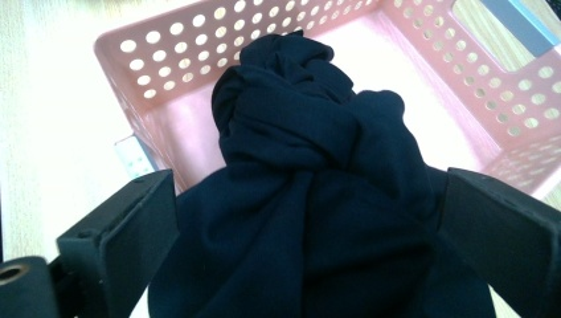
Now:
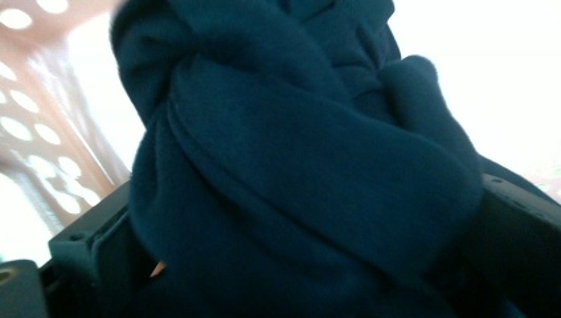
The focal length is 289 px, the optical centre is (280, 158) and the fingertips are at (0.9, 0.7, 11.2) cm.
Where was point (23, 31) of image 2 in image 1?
[149, 100]
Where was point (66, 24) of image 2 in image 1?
[169, 97]
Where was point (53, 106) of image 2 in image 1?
[156, 138]
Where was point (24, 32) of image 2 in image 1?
[149, 101]
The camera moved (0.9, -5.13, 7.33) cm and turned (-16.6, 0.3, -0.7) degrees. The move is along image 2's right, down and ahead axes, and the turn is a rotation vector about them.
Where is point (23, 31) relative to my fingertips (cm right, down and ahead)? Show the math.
In image 1: (149, 100)
Lens distortion: small
Corrected for the turn = (149, 100) rotated by (16.6, -0.3, 0.7) degrees = (134, 2)
Disparity in x = 134 - 23 = 111 px
Pixels from centre = 134 - 280 = -146 px
Depth = (focal length · move right - pixels from centre · move ahead) / disparity = (289 · 0.9 - (-146) · 7.33) / 111 = (260.1 - (-1070.18)) / 111 = 1330.28 / 111 = 12.0 cm
Right of the camera = (x - centre x) · depth / focal length = (23 - 280) · 12.0 / 289 = -10.7 cm
Down from the camera = (y - centre y) · depth / focal length = (31 - 158) · 12.0 / 289 = -5.3 cm
From the fingertips = (right, down, depth) - fingertips = (-10.7, -5.3, 12.0) - (0.9, 0.7, 11.2) = (-11.6, -6.0, 0.8) cm
Between the fingers? no
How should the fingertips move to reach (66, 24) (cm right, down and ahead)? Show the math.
In image 1: (169, 97)
Lens distortion: small
Corrected for the turn = (169, 97) rotated by (16.6, -0.3, 0.7) degrees = (156, -1)
Disparity in x = 156 - 66 = 90 px
Pixels from centre = 156 - 280 = -124 px
Depth = (focal length · move right - pixels from centre · move ahead) / disparity = (289 · 0.9 - (-124) · 7.33) / 90 = (260.1 - (-908.92)) / 90 = 1169.02 / 90 = 13.0 cm
Right of the camera = (x - centre x) · depth / focal length = (66 - 280) · 13.0 / 289 = -9.6 cm
Down from the camera = (y - centre y) · depth / focal length = (24 - 158) · 13.0 / 289 = -6.0 cm
From the fingertips = (right, down, depth) - fingertips = (-9.6, -6.0, 13.0) - (0.9, 0.7, 11.2) = (-10.5, -6.7, 1.8) cm
Between the fingers? no
